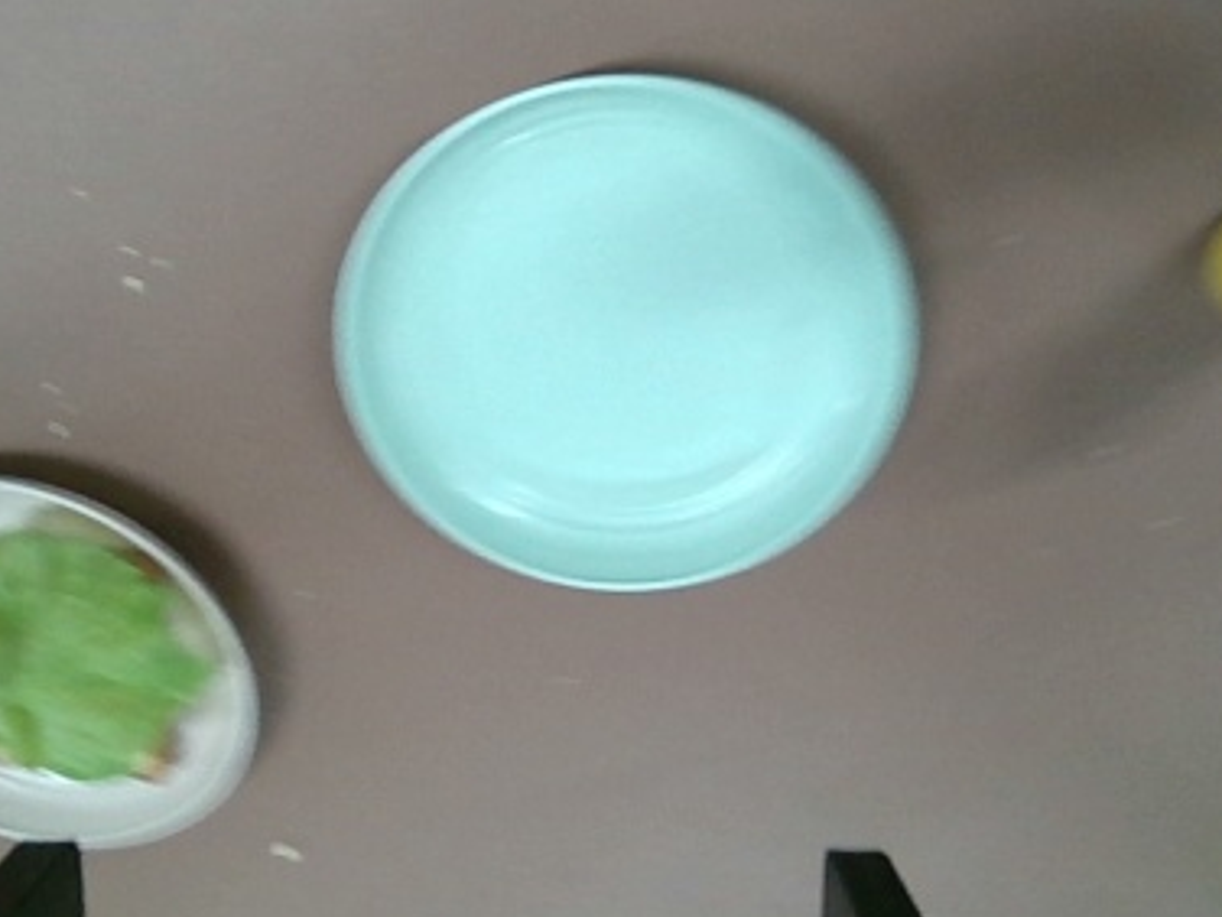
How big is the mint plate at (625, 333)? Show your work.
True size ≈ 20.5 cm
Edge pixels: (333, 333), (918, 333)
Apparent size = 918 − 333 = 585 px
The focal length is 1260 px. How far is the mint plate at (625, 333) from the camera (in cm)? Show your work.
Distance from the camera = focal length × true size ÷ apparent size = 1260 × 20.5 ÷ 585 = 44.2 cm
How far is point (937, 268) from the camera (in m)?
0.45
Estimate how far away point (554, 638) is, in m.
0.54
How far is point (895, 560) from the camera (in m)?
0.51
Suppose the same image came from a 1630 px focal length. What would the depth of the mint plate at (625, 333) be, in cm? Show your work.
Distance from the camera = focal length × true size ÷ apparent size = 1630 × 20.5 ÷ 585 = 57.1 cm
